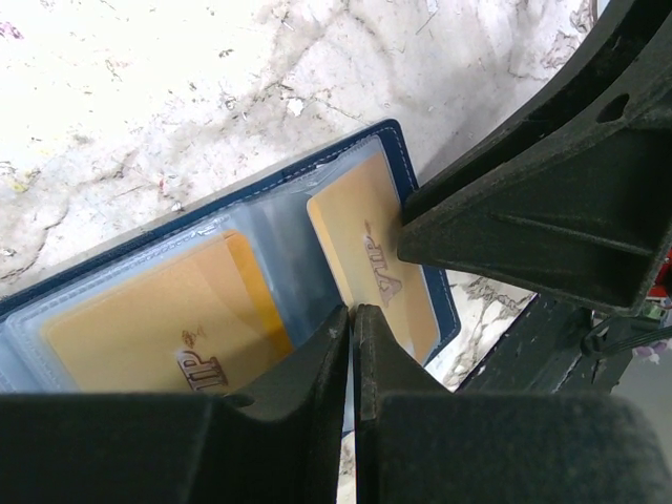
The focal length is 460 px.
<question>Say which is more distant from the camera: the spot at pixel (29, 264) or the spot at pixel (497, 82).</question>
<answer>That's the spot at pixel (497, 82).</answer>
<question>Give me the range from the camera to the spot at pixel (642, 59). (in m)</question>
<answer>Roughly 0.110 metres.</answer>
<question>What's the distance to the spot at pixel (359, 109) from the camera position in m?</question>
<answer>Its depth is about 0.171 metres.</answer>
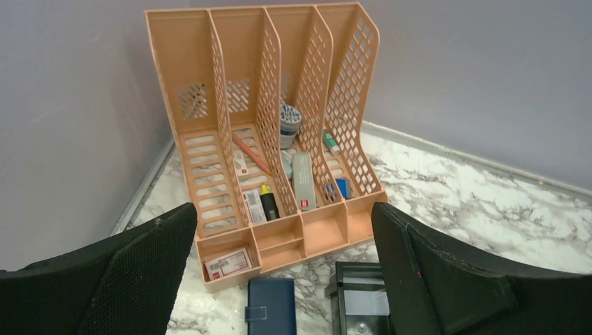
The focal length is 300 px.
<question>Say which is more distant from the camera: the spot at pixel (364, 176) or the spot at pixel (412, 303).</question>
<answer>That's the spot at pixel (364, 176).</answer>
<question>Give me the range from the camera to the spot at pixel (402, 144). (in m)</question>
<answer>Roughly 0.714 metres.</answer>
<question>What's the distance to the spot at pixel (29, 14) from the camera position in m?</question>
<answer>Its depth is about 0.291 metres.</answer>
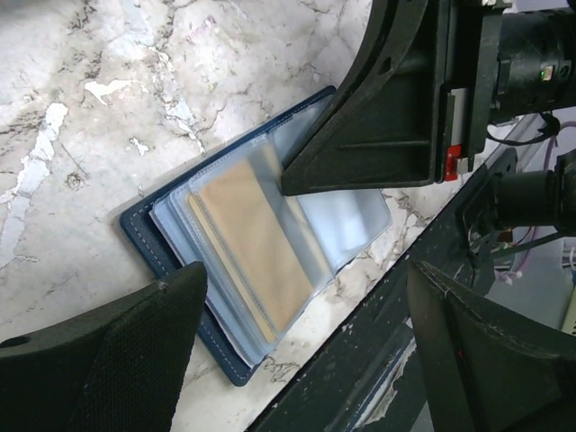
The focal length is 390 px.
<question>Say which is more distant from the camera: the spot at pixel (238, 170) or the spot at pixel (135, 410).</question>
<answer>That's the spot at pixel (238, 170).</answer>
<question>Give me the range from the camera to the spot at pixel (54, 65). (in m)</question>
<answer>Roughly 0.155 metres.</answer>
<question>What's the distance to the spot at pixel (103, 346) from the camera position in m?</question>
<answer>Its depth is about 0.082 metres.</answer>
